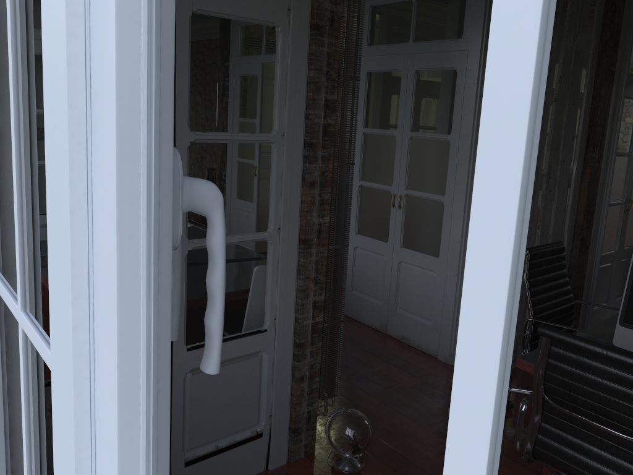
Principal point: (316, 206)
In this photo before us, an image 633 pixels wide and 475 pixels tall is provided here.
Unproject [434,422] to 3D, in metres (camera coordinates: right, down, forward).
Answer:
(0.68, 1.24, 3.15)

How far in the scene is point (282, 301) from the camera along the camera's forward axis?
99.2 inches

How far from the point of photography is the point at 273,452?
2.64m

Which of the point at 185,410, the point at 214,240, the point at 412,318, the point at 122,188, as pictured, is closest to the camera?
the point at 122,188

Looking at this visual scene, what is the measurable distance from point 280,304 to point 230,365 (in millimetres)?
344

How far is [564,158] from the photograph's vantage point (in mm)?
3862

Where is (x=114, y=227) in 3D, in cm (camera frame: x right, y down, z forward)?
(-14, 1, 38)

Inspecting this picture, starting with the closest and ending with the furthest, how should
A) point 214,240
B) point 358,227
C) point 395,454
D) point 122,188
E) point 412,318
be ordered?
1. point 122,188
2. point 214,240
3. point 395,454
4. point 412,318
5. point 358,227

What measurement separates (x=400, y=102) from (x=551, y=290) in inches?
68.0

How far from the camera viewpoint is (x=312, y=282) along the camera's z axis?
260 cm

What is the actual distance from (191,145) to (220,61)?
1.14ft

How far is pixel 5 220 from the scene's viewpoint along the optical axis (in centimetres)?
108

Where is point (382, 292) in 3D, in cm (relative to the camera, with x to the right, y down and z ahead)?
(53, 69, 440)

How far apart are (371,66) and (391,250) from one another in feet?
4.78

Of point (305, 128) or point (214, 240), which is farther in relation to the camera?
point (305, 128)

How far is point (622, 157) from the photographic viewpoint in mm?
4513

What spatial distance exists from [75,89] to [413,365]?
3.76 m

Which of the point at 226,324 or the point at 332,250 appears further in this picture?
the point at 332,250

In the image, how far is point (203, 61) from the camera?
82.9 inches

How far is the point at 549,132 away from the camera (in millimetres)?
3694

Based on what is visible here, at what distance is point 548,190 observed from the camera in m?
3.78

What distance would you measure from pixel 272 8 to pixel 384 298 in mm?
2728

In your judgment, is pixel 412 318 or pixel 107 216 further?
pixel 412 318
